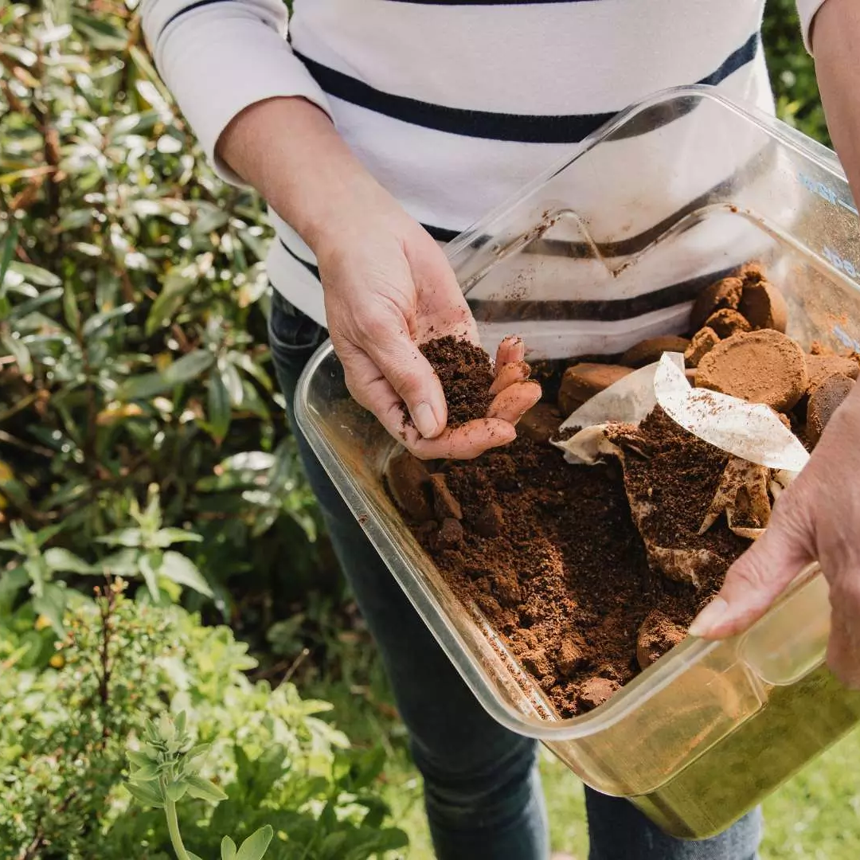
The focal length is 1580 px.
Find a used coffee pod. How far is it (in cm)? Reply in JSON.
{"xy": [756, 369], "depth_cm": 71.9}
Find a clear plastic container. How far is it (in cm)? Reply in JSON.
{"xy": [608, 302], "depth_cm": 82.9}
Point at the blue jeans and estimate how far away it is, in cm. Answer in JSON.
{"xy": [449, 712], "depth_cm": 93.9}
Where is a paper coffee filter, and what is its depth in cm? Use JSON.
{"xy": [689, 413], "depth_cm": 70.3}
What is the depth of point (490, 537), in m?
0.739
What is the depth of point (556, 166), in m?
0.805
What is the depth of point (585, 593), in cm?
71.3
